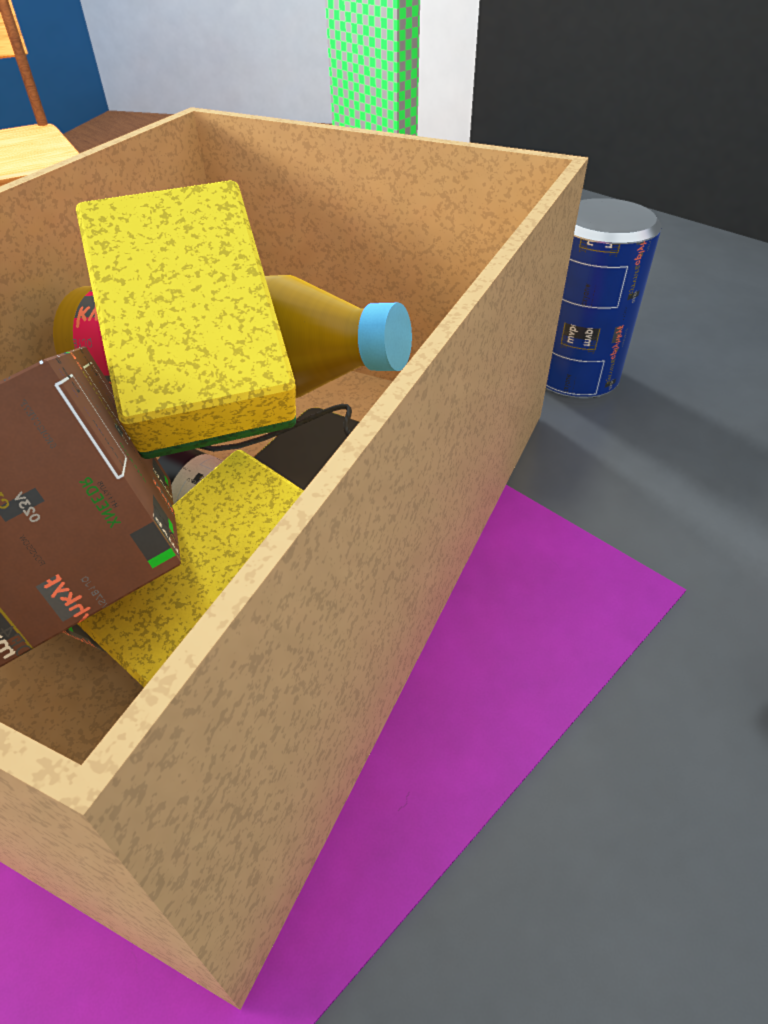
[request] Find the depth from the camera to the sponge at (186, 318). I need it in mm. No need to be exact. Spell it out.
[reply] two hundred fifty-two millimetres
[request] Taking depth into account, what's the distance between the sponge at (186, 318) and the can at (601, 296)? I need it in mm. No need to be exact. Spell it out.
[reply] two hundred ninety-two millimetres
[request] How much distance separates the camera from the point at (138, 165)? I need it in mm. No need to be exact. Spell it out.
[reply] four hundred eight millimetres
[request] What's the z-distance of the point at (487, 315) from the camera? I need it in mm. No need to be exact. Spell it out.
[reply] two hundred sixty-seven millimetres
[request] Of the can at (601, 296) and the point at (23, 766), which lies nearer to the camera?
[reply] the point at (23, 766)
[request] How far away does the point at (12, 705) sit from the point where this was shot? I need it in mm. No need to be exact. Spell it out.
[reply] three hundred nineteen millimetres
